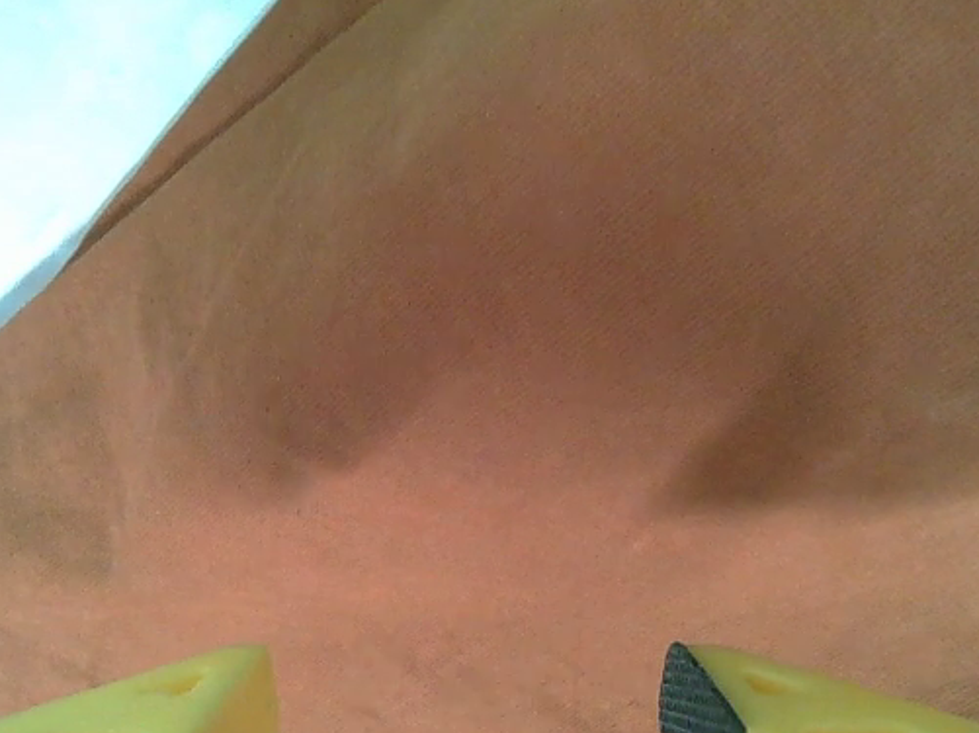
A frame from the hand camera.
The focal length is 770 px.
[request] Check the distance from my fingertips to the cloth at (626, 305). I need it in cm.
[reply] 6.4 centimetres
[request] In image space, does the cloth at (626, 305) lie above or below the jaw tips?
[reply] above
